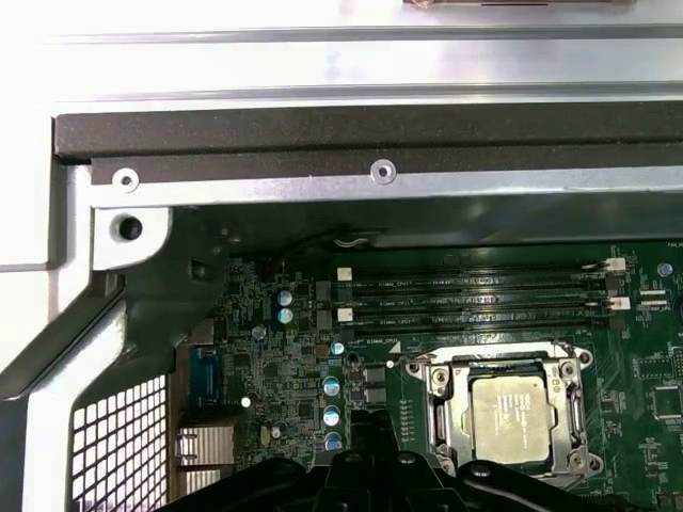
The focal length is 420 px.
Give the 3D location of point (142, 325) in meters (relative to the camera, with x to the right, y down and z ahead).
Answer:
(-0.052, 0.017, 0.112)

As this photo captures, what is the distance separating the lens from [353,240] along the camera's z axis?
0.21 m

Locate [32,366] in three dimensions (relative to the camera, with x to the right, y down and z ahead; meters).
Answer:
(-0.064, 0.022, 0.086)

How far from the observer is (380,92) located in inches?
10.46

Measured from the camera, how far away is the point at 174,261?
0.12 m

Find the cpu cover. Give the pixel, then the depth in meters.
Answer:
[578, 410], 0.220 meters

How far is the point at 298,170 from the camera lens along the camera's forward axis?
0.08 metres

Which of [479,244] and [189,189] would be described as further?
[479,244]

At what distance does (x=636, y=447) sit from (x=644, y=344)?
5.6 centimetres

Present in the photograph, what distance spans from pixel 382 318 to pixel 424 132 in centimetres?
15.4

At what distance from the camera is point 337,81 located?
265 millimetres

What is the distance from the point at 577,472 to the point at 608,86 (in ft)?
0.77

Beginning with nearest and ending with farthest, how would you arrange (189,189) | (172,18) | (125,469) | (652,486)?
(189,189), (125,469), (652,486), (172,18)

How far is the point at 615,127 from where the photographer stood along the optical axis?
8.4 centimetres

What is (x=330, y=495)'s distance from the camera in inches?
3.41

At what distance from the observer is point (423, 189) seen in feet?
0.27

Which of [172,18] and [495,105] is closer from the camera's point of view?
[495,105]
